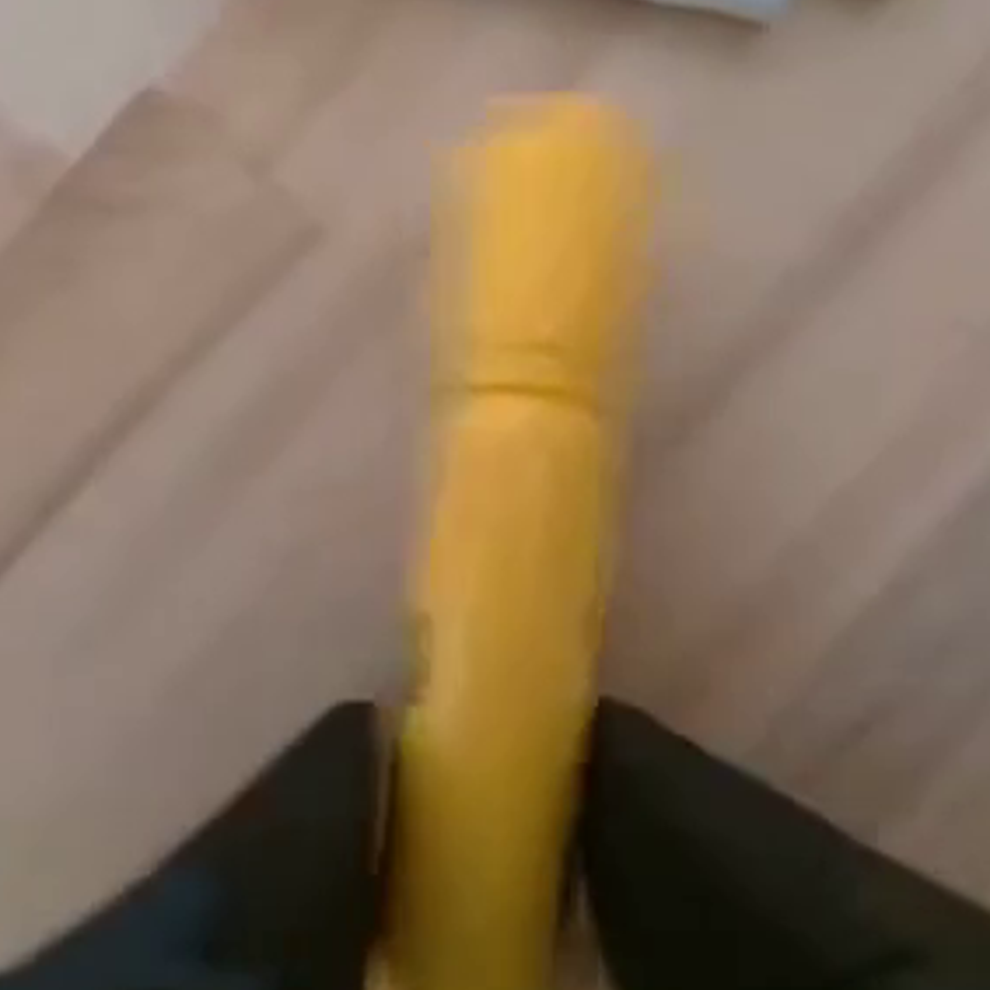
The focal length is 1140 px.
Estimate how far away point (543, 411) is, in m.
0.086
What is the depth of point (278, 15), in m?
0.107
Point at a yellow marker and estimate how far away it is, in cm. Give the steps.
Location: (550, 190)
Endpoints: (417, 634), (598, 652)
Size in the image = √((598 − 417)² + (652 − 634)²) = 182 px
True size ≈ 1.4 cm
Distance from the camera = focal length × true size ÷ size in the image = 1140 × 1.4 ÷ 182 = 8.8 cm
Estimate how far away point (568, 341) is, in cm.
8.7
